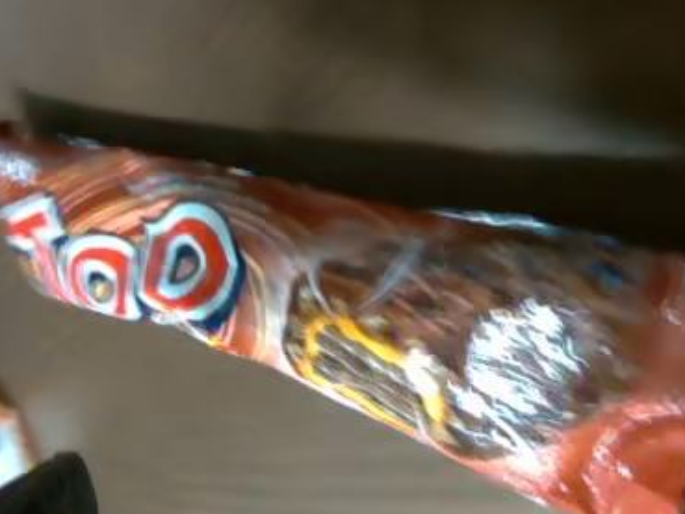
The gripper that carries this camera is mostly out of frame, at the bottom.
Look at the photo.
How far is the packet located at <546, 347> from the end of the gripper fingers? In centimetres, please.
3.7 centimetres.
